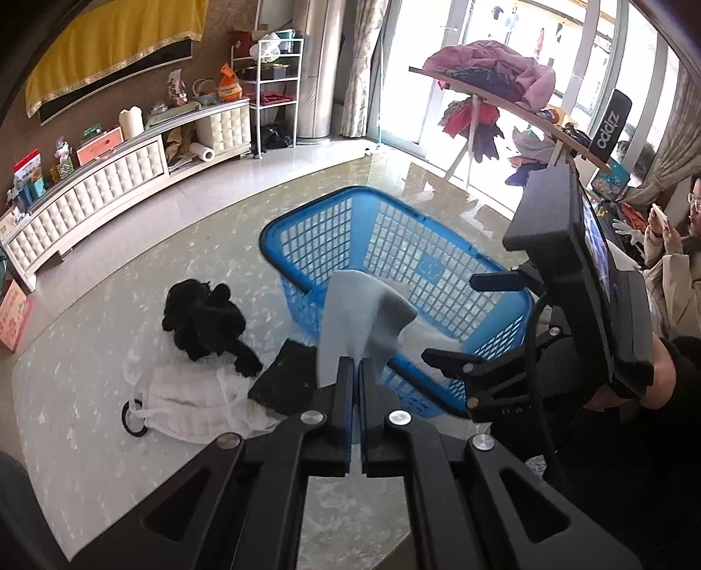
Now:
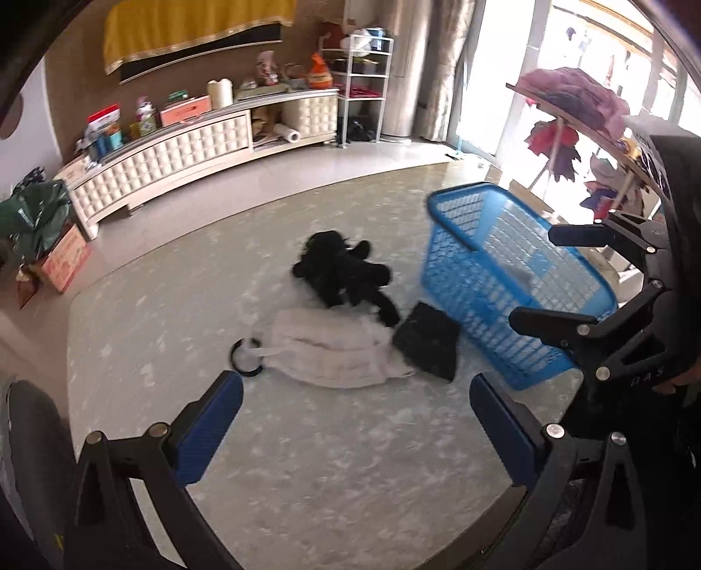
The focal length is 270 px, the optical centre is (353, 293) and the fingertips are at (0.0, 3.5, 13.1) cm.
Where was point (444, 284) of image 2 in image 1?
[308, 319]
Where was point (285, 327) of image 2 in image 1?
[158, 387]
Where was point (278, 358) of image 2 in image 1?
[155, 418]
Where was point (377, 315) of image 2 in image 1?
[234, 365]
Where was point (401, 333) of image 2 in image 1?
[261, 382]
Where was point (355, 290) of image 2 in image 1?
[211, 342]
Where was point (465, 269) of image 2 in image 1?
[315, 306]
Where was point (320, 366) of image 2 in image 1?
[190, 424]
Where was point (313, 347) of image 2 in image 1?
[181, 406]
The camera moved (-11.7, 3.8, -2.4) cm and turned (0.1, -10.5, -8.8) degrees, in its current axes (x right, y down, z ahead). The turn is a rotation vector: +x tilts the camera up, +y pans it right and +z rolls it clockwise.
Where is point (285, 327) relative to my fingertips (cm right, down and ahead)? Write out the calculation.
In image 1: (158, 387)
Lens distortion: too large to triangulate
Depth by eye: about 31.1 cm
Right of the camera: about -8.1 cm
Down from the camera: about 4.0 cm
Offset = (right, down, depth) - fingertips = (-8.1, 4.0, 31.1) - (0.0, 3.5, 13.1) = (-8.1, 0.5, 18.0) cm
Would the fingertips close on that exact spot? no
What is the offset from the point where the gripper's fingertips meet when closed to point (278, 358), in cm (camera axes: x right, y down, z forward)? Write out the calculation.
In image 1: (155, 418)
Lens distortion: too large to triangulate
Depth by eye: about 28.9 cm
Right of the camera: about -8.4 cm
Down from the camera: about 7.2 cm
Offset = (right, down, depth) - fingertips = (-8.4, 7.2, 28.9) - (0.0, 3.5, 13.1) = (-8.4, 3.7, 15.8) cm
Would the fingertips close on that exact spot? no
